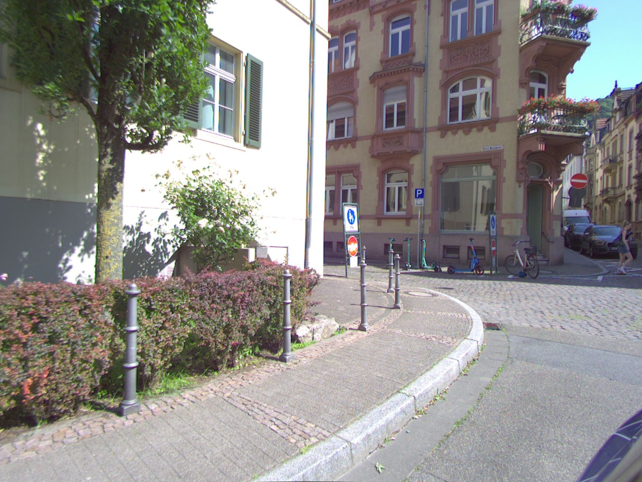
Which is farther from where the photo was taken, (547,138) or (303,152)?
(547,138)

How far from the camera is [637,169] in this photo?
4010 centimetres

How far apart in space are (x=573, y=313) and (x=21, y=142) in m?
9.18

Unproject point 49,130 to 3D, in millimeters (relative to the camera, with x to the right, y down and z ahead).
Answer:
(-3696, -1440, 5270)

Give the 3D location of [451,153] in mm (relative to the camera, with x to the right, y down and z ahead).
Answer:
(5541, -3558, 17075)

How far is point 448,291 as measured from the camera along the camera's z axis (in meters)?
10.00

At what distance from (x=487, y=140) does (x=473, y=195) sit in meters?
6.61

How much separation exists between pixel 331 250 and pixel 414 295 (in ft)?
39.9

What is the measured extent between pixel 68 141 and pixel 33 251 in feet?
5.06

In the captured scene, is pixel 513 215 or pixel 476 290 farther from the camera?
pixel 513 215

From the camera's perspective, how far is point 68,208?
5486 mm

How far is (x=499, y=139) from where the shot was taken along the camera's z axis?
52.6 ft

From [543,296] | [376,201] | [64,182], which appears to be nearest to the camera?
[64,182]

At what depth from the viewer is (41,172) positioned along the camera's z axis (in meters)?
5.22

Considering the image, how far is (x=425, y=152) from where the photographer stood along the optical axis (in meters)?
17.6

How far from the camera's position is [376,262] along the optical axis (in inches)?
690

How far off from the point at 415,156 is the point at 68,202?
15020 mm

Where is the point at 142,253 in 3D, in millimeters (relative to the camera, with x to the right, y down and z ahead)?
(-2948, 196, 6473)

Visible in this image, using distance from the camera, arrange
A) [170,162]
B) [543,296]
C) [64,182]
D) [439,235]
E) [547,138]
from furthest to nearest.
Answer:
[439,235] > [547,138] > [543,296] > [170,162] > [64,182]

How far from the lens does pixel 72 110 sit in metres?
3.72

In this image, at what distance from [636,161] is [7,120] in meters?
50.0

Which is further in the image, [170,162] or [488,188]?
[488,188]

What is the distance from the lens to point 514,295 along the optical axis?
9.33 m
